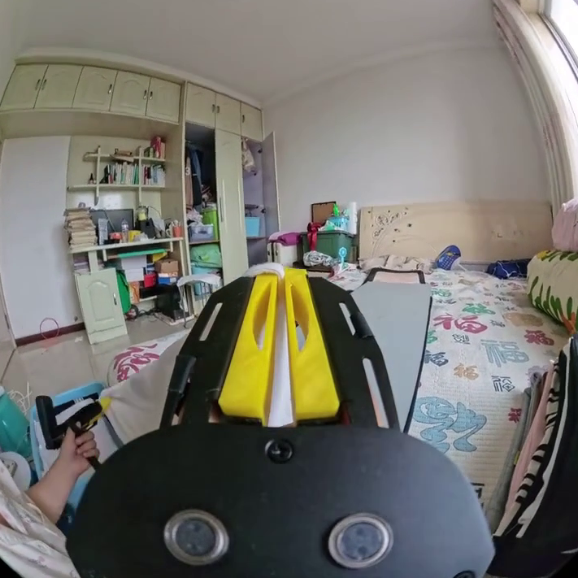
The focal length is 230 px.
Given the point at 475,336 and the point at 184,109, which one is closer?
the point at 475,336

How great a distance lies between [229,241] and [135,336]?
9.396 feet

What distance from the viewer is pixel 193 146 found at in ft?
14.13

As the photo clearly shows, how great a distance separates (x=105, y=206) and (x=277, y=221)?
4067 mm

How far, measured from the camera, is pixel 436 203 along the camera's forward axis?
11.849ft

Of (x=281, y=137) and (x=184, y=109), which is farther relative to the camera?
(x=281, y=137)

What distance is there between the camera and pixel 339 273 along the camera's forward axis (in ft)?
12.10

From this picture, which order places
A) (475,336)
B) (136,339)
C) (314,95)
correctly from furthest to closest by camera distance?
(314,95), (136,339), (475,336)

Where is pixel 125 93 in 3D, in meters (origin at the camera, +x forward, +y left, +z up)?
(2.764, 3.222, 3.839)

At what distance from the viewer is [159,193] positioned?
178.66 inches

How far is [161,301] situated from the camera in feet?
14.78

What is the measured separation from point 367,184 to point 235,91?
4.15 meters

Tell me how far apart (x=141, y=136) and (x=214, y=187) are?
86.40 inches

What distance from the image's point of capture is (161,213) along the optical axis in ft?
15.19

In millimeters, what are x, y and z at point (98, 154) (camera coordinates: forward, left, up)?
(3204, 3917, 2729)

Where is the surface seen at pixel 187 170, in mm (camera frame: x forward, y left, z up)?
(4229, 2176, 2529)

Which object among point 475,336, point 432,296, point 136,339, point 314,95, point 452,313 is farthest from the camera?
point 314,95

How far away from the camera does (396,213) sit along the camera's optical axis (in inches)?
160.70

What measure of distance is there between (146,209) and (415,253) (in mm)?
5616

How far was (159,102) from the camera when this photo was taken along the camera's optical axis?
3.36m

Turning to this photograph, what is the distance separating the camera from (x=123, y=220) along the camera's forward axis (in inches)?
148.21

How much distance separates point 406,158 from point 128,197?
5.84 metres

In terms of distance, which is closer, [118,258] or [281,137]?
[118,258]
